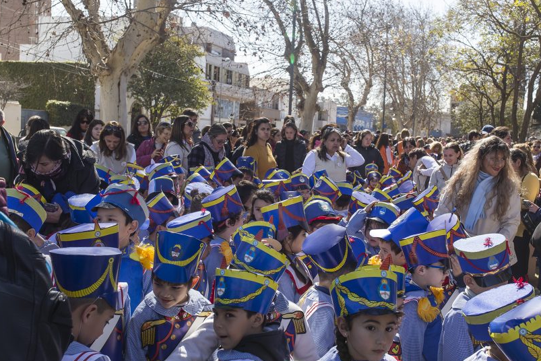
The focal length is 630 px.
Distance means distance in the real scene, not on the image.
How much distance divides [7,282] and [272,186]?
17.9 ft

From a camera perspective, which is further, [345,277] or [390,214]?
[390,214]

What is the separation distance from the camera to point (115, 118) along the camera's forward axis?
41.0ft

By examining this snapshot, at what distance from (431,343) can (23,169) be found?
139 inches

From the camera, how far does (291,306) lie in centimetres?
310

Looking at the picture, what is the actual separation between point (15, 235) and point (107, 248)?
3.21 ft

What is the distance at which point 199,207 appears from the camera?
5.81 metres

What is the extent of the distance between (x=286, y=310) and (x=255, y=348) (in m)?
0.47

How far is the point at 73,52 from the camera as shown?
4552cm

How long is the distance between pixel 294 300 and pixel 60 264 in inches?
75.0

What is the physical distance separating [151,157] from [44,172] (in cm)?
436

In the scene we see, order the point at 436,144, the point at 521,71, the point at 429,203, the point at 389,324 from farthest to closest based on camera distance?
the point at 521,71 → the point at 436,144 → the point at 429,203 → the point at 389,324

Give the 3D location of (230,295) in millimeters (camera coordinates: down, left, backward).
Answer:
(498, 172, -2715)

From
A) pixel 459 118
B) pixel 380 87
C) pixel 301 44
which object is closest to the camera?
pixel 301 44

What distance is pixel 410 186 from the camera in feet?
30.2

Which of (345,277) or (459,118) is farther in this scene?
(459,118)

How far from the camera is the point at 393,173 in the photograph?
471 inches

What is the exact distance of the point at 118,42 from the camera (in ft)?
38.2

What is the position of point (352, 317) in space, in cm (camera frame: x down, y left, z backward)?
(61, -36, -276)

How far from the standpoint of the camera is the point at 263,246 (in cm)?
338

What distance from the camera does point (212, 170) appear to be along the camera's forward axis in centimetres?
784

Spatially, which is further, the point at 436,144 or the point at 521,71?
the point at 521,71

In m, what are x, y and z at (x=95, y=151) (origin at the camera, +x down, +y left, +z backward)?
(-0.34, 2.10, -7.63)
